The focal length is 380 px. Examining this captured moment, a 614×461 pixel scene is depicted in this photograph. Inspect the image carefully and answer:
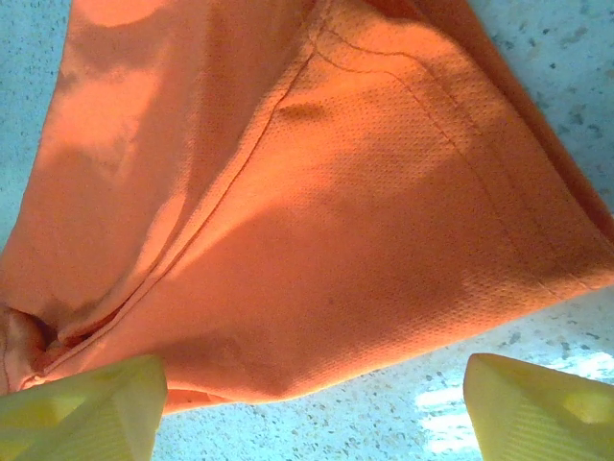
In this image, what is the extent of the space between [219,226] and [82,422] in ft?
0.348

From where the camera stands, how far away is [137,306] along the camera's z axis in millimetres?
220

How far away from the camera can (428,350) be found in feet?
0.387

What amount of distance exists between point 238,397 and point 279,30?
15.4 centimetres

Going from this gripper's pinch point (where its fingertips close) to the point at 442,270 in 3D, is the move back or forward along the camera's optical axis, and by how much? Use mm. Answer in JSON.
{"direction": "forward", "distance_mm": 19}

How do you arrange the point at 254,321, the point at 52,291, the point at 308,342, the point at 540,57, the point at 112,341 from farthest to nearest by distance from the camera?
1. the point at 52,291
2. the point at 112,341
3. the point at 254,321
4. the point at 308,342
5. the point at 540,57

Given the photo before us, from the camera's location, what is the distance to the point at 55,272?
0.337m

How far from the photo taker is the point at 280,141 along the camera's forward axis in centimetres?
12.5

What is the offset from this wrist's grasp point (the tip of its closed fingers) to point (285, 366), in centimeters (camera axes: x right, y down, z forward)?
(-1.1, 2.2, 6.7)

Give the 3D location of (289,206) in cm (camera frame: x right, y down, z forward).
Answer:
(-0.7, -1.1, 14.2)

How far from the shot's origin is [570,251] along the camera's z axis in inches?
3.56

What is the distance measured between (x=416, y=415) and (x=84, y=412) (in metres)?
0.114

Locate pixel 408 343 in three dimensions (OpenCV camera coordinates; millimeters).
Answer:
(32, 35, 121)

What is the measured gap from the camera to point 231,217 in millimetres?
157

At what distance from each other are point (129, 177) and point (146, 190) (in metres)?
0.017

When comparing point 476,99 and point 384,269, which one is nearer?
point 476,99

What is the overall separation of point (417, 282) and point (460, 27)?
72mm

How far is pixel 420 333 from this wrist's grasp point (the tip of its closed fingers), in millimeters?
41

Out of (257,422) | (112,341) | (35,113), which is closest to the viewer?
(257,422)

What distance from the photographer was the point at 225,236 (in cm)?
16.7

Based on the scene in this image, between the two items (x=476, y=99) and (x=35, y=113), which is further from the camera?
(x=35, y=113)

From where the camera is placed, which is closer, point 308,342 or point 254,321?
point 308,342

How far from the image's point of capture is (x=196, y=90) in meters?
0.151

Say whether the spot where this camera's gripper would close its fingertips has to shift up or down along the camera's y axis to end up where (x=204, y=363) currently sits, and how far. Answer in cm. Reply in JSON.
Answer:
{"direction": "down", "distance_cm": 3.1}

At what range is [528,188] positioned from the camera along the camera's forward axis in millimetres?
94

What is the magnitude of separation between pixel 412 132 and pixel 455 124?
0.012 metres

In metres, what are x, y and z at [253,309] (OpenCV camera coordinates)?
(-0.025, 0.034, 0.171)
